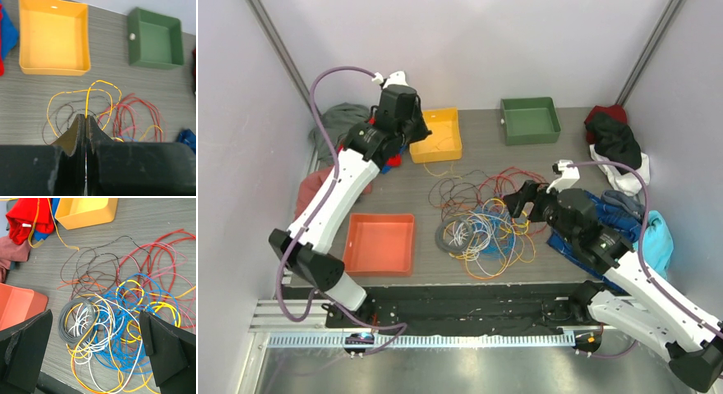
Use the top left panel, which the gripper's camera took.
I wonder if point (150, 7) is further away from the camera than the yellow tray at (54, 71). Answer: yes
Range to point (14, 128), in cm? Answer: 40.1
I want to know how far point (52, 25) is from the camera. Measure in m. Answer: 0.474
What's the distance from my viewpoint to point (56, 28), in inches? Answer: 18.8
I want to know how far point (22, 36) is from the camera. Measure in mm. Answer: 416
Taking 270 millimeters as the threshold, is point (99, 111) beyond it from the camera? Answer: yes
